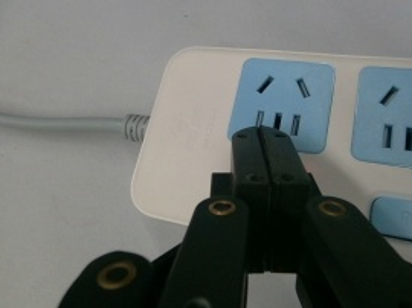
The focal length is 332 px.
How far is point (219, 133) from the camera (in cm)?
11.9
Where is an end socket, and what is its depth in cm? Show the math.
Location: (280, 103)
Edge pixels: (236, 95), (330, 110)
Apparent span = √((330 − 236)² + (110 − 95)²) = 95 px
Physical span ≈ 3.3 cm
Depth = focal length × physical span ÷ apparent span = 332 × 3.3 ÷ 95 = 11.5 cm
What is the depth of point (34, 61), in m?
0.197
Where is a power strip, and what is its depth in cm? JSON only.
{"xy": [195, 122], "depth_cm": 12.3}
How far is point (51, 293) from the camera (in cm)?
14.5
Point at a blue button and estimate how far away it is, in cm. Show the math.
Location: (406, 220)
Edge pixels: (402, 238), (408, 201)
Apparent span = √((408 − 402)² + (238 − 201)²) = 37 px
Physical span ≈ 1.1 cm
Depth = focal length × physical span ÷ apparent span = 332 × 1.1 ÷ 37 = 9.9 cm
